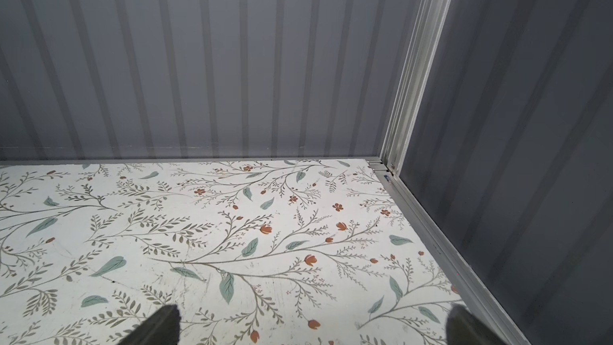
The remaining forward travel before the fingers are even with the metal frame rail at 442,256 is 8.5 in.
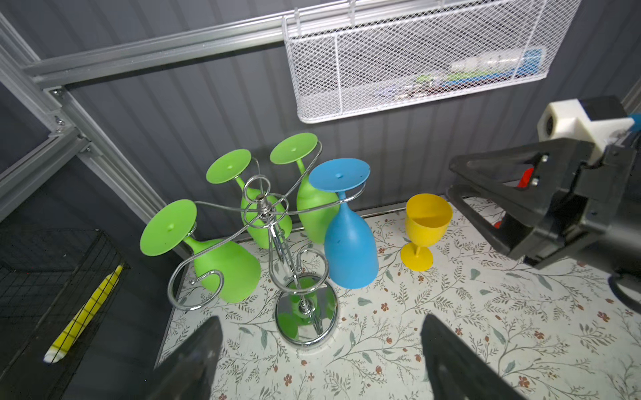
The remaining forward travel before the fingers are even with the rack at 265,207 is 7.3 in.
